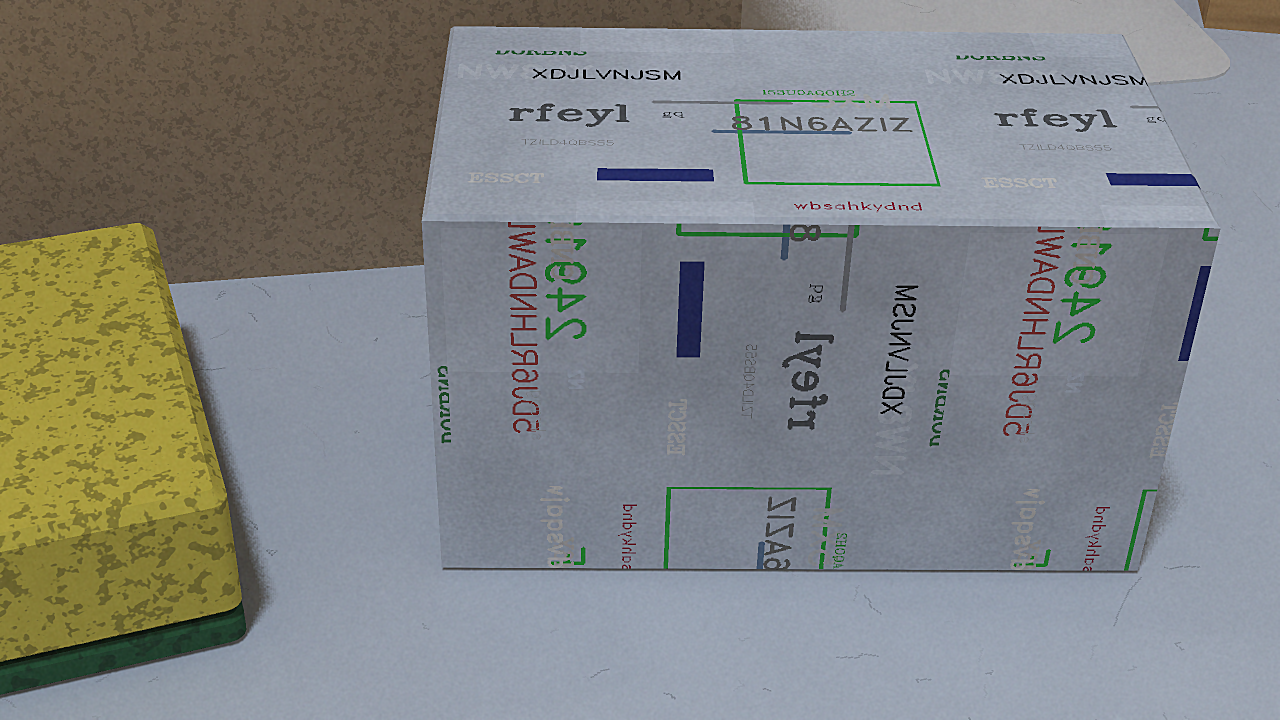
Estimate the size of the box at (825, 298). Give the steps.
Real size ≈ 12.1 cm
Edge pixels: (426, 296), (1202, 301)
Size in pixels = sqrt((1202 - 426)^2 + (301 - 296)^2) = 776 px
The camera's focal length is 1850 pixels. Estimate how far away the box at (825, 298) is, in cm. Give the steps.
Depth = focal length * real size / size in pixels = 1850 * 12.1 / 776 = 28.8 cm
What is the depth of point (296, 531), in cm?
32.7
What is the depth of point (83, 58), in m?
0.356
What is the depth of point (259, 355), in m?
0.369
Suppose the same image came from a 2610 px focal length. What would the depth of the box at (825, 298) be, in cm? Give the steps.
Depth = focal length * real size / size in pixels = 2610 * 12.1 / 776 = 40.7 cm
